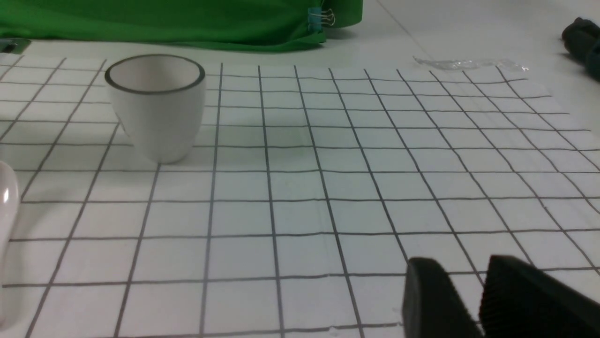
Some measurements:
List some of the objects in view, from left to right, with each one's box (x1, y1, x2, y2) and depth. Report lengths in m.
1. green cloth: [0, 0, 362, 52]; 0.588 m
2. white plastic object: [0, 161, 20, 326]; 0.304 m
3. white cup: [105, 54, 206, 163]; 0.319 m
4. clear plastic piece: [413, 56, 529, 72]; 0.639 m
5. black object: [562, 17, 600, 64]; 0.651 m

